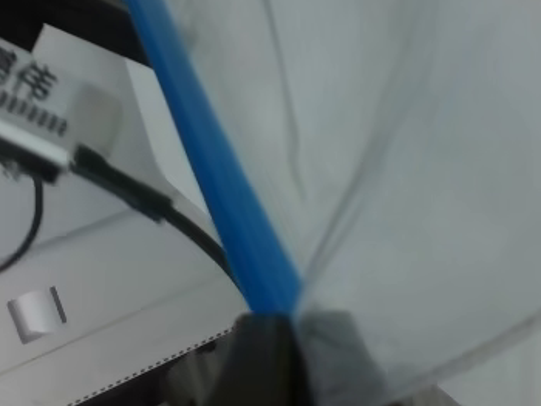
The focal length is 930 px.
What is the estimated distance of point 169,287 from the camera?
4.393 feet

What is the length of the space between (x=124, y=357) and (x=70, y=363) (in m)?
0.08

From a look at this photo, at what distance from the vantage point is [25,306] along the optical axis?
127.2 cm

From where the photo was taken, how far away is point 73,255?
1252 millimetres

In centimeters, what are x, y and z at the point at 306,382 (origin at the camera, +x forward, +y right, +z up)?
(10.2, 0.4, -1.9)

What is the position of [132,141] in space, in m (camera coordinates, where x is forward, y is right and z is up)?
(0.882, -0.132, 0.059)

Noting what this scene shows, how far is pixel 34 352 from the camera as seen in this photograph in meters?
1.31

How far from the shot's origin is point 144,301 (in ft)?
4.38

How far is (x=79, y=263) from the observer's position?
1.26 m

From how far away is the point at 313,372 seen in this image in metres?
0.10

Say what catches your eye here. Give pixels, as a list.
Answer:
- strip (172, 60)

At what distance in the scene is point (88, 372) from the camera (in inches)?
53.74
